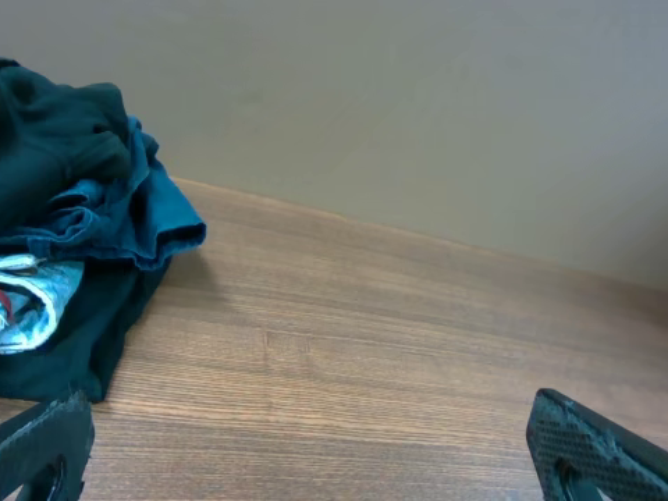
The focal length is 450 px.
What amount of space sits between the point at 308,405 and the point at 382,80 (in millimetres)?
406

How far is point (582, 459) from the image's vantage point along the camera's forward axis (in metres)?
0.079

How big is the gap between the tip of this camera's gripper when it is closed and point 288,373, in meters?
0.266

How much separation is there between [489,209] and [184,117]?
459mm

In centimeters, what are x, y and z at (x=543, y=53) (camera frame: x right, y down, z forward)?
(26.2, -24.7, 57.5)

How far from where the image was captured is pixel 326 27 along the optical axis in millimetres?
515

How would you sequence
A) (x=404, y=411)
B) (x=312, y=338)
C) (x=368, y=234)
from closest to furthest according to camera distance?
(x=404, y=411) → (x=312, y=338) → (x=368, y=234)

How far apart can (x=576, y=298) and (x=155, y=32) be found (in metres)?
0.676

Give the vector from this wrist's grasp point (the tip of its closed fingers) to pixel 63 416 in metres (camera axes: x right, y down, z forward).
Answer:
(-0.046, -0.002, -0.012)

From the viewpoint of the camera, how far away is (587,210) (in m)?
0.735

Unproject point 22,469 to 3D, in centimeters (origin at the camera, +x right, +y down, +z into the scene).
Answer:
(-5.1, 3.6, 7.1)

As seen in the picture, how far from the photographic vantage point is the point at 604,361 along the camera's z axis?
0.553m

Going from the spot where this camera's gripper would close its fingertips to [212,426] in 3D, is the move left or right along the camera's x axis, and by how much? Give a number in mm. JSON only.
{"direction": "left", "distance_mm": 74}

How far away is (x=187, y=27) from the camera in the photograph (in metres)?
0.491

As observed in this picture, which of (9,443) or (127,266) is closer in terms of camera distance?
(9,443)

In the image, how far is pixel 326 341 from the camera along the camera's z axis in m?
0.402

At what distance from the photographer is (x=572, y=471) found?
82 millimetres

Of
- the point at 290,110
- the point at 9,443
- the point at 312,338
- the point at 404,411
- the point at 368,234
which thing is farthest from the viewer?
the point at 368,234

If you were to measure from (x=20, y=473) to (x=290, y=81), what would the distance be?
0.531m

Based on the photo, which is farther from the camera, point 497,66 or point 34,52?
point 497,66

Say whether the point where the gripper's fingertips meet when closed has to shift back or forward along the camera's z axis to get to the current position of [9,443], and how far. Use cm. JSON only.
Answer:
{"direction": "back", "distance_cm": 2.7}

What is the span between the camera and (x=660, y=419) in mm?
482

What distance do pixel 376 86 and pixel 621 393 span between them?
448 mm

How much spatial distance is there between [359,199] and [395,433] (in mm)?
380

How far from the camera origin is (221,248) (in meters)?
0.473

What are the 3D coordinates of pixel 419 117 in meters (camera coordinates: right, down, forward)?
(0.112, -0.174, 0.597)

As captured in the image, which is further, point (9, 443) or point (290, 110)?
point (290, 110)
